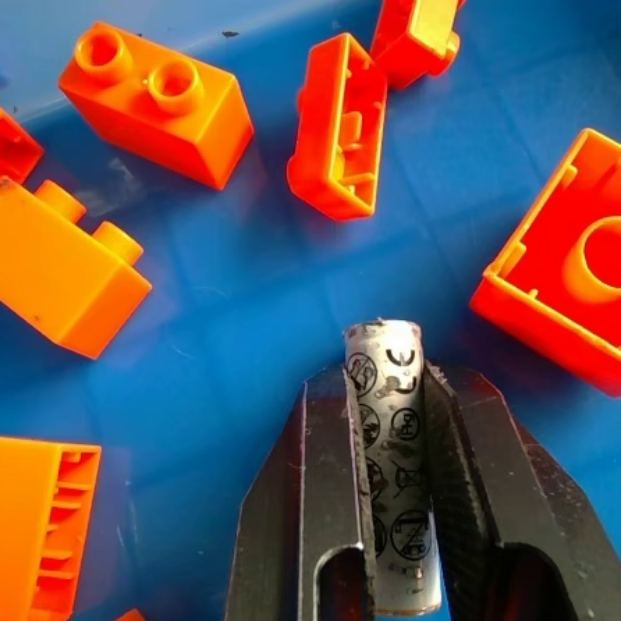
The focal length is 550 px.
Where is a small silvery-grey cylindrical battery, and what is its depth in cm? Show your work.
Location: (383, 348)
Edges: (381, 320), (404, 614)
Span in pixels = √((404 - 381)² + (614 - 320)²) = 295 px
Actual span ≈ 4.8 cm
Distance = focal length × actual span / span in pixels = 550 × 4.8 / 295 = 8.9 cm
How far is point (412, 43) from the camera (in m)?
0.106
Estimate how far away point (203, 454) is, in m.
0.105
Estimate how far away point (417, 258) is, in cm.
11.2
